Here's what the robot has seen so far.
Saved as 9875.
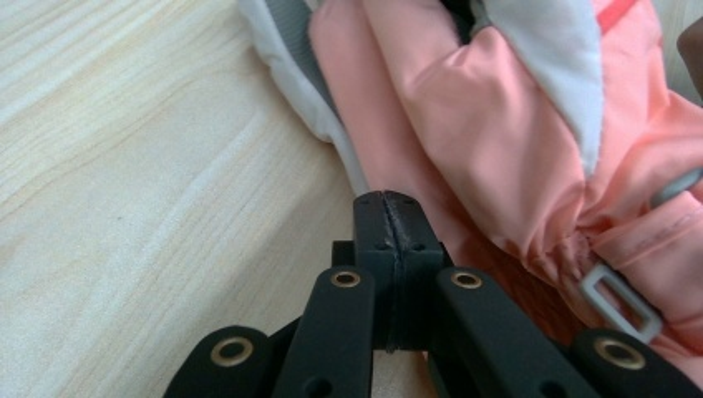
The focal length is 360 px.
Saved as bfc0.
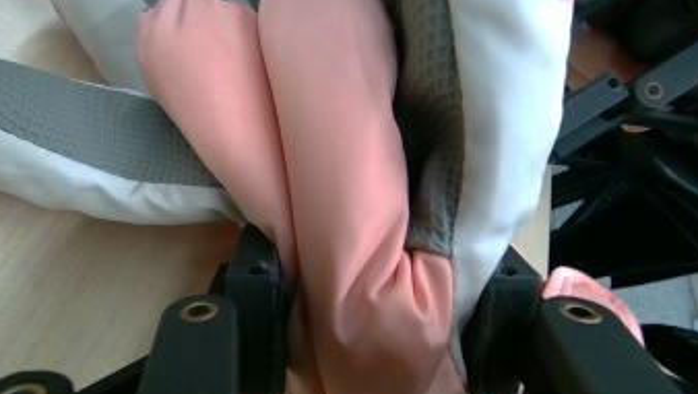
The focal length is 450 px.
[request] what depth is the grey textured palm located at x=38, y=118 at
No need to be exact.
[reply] 3 in
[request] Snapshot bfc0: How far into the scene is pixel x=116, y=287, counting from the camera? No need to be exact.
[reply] 4 in
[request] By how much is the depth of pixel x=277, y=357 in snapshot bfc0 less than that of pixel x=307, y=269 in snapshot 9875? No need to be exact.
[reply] 2 in
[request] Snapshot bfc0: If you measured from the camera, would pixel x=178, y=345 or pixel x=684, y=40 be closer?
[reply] Pixel x=178, y=345
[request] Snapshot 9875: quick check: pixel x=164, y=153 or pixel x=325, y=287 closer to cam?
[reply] Pixel x=325, y=287
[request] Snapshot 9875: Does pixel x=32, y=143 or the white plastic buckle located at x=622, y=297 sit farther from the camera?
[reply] Pixel x=32, y=143
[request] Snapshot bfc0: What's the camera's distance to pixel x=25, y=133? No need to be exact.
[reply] 3 in
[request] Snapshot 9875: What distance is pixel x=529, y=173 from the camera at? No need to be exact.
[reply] 3 in
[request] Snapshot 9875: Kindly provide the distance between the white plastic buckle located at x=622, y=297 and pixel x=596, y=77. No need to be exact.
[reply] 2 in
